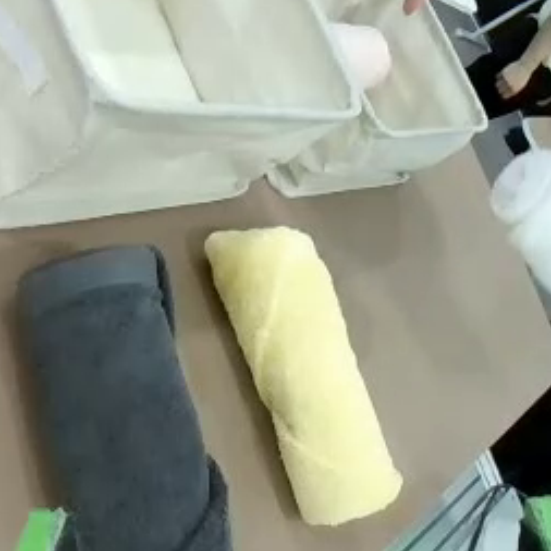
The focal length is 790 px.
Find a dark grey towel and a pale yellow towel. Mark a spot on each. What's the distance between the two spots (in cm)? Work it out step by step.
Dark grey towel: at (142, 488), depth ≈ 38.3 cm
Pale yellow towel: at (273, 282), depth ≈ 54.7 cm
Gap across the image ≈ 12.5 cm
Depth gap = 54.7 − 38.3 = 16.4 cm
Straight-line distance = √(gap across the image² + depth gap²) = √(12.5² + 16.4²) = 20.6 cm
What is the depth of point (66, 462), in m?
0.39
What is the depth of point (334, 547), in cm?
58.1
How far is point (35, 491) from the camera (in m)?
0.41
